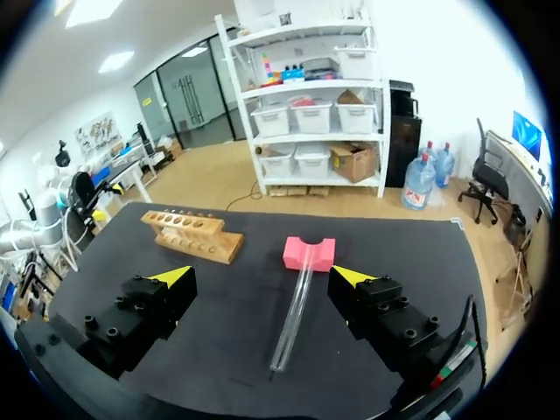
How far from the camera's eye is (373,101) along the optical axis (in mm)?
1340

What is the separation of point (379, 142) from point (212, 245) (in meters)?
1.563

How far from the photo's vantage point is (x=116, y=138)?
3.164 m

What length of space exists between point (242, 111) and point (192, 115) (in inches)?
108.59

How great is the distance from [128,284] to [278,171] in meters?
1.662

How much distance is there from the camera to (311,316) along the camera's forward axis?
0.229m

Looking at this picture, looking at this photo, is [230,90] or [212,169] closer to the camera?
[212,169]

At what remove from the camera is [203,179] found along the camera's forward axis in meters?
2.473

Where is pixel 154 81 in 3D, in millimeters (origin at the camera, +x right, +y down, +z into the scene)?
(-2672, -2875, 3026)

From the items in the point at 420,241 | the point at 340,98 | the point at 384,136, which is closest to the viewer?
the point at 420,241

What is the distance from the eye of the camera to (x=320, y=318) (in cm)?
22.3

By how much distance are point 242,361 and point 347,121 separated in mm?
1420

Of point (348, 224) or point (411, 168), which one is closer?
point (348, 224)

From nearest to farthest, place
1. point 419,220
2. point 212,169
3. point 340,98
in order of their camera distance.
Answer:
point 419,220, point 340,98, point 212,169

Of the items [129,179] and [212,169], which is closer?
[212,169]

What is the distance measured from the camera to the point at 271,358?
0.611 ft

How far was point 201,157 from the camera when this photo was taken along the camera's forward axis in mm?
3250

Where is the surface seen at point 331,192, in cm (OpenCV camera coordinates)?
(59.4, -11.1, 167.4)

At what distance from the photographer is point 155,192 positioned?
2.550 meters

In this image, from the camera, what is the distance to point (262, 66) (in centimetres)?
146.0

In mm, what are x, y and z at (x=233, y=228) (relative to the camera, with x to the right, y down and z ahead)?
(-79, 57, 415)

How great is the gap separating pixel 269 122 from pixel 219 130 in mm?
2541

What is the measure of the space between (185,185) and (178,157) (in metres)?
1.648
